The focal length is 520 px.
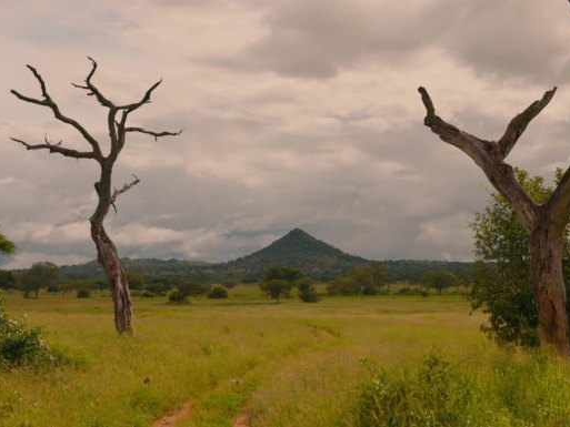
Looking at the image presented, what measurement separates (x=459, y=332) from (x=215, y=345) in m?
21.2

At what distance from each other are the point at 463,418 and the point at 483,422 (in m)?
0.29

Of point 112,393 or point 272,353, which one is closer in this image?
point 112,393

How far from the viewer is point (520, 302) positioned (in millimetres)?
15971

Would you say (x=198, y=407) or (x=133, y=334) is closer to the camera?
(x=198, y=407)

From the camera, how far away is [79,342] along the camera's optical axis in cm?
2115

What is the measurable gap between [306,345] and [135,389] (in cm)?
1415

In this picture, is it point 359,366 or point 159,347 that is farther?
point 159,347

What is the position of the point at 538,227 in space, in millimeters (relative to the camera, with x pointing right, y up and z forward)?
(6170, -352, 12483)

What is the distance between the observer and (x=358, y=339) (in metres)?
29.5

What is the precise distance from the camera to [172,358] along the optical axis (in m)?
18.3

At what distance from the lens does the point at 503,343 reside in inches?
648

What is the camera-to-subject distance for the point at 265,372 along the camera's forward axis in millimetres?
17791

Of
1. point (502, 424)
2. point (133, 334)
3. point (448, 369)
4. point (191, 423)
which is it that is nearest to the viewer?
point (502, 424)

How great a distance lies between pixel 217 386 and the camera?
16.0 metres

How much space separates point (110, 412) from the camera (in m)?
12.0

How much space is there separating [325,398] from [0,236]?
43.0 metres

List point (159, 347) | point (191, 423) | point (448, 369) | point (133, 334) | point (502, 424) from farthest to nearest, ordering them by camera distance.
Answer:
point (133, 334) → point (159, 347) → point (191, 423) → point (448, 369) → point (502, 424)

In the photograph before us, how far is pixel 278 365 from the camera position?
19.7 metres

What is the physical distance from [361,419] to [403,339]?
850 inches

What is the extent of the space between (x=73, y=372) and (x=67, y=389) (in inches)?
91.1

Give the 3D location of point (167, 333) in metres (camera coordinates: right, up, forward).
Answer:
(-5.85, -5.98, 26.27)

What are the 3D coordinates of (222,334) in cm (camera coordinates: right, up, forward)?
(-330, -646, 2803)
